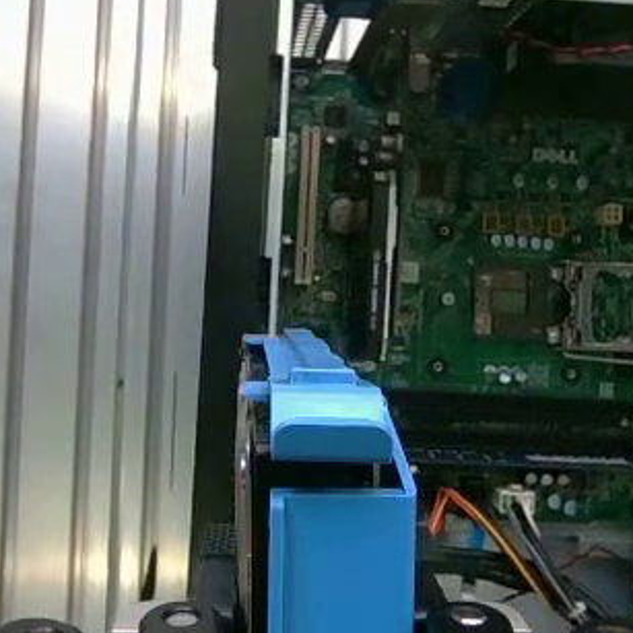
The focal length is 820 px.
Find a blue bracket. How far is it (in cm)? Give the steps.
Location: (341, 543)
Endpoints: (270, 512), (416, 498)
Size in the image = √((416 − 270)² + (512 − 498)²) = 147 px
True size ≈ 2.0 cm
Depth = focal length × true size ÷ size in the image = 820 × 2.0 ÷ 147 = 11.2 cm
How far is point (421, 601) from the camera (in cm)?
12.3
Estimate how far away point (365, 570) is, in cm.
11.2
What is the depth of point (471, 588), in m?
0.406
